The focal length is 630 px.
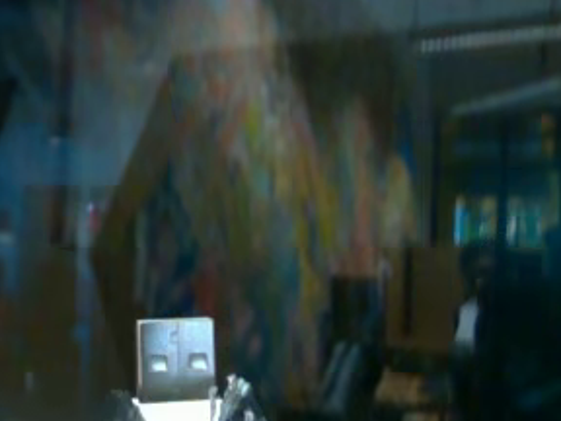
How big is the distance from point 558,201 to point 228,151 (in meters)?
0.291

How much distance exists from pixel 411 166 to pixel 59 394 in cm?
45.0

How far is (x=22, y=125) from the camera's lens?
72.8 centimetres

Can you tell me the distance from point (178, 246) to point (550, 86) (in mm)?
361

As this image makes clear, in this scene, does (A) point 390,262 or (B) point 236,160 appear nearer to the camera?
(A) point 390,262

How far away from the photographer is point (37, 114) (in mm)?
722

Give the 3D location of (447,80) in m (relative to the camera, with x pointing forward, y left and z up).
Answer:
(0.586, -0.141, 0.112)

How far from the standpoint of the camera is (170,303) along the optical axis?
65.0 cm

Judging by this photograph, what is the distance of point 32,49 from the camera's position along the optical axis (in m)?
0.731

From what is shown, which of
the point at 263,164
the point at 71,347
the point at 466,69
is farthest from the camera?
the point at 71,347

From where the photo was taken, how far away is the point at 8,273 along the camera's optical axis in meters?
0.719

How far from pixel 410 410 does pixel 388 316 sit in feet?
0.267

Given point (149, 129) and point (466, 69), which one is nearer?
point (466, 69)

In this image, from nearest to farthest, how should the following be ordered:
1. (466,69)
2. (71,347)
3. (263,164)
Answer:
(466,69) < (263,164) < (71,347)

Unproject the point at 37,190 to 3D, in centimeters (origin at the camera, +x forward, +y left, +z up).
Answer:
(71.4, 28.7, 2.5)

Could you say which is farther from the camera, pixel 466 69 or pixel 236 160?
pixel 236 160

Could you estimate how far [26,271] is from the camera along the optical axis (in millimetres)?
711

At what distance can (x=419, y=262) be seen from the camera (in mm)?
581

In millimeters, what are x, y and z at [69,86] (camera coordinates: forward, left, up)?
(709, 246, 145)

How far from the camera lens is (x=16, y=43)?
0.740 meters

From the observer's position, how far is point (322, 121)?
617 mm

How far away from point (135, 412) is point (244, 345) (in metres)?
0.551

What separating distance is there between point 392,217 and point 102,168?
1.038ft
